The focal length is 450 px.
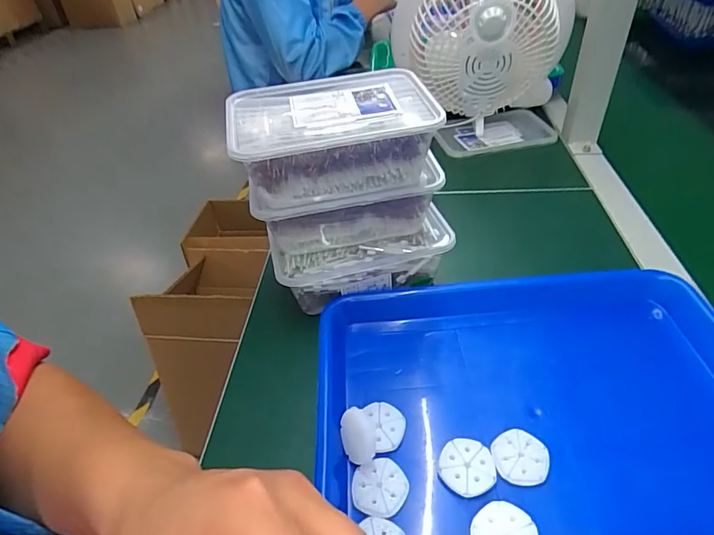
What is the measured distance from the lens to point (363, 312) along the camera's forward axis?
425mm

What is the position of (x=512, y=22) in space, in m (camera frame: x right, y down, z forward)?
(0.199, -0.314, 0.575)

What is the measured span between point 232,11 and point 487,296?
92.6cm

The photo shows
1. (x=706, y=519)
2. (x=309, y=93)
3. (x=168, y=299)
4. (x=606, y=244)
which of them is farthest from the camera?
(x=168, y=299)

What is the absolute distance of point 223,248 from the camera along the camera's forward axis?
1.029m

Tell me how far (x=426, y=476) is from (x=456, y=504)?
1.00 inches

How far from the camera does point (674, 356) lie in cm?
38.6

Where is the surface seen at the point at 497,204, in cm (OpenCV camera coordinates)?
(18.5, -8.3, 59.1)

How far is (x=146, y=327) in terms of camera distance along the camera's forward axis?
89.6cm

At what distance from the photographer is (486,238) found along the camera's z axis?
616mm

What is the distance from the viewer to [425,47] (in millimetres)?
638

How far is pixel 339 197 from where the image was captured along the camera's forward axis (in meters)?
0.383

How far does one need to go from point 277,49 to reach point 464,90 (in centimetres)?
52.8

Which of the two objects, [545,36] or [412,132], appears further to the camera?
[545,36]

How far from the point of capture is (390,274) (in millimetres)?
434

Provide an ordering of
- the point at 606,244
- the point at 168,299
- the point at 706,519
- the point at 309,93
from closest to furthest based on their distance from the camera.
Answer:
the point at 706,519
the point at 309,93
the point at 606,244
the point at 168,299

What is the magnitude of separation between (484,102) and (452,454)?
1.738ft

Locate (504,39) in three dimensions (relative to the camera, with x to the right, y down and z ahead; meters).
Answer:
(0.195, -0.302, 0.593)

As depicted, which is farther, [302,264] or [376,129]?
[302,264]

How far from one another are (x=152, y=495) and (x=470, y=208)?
1.602 feet

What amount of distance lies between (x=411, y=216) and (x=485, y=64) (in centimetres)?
31.3

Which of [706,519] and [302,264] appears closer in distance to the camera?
[706,519]

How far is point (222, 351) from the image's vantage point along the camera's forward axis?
0.903 metres
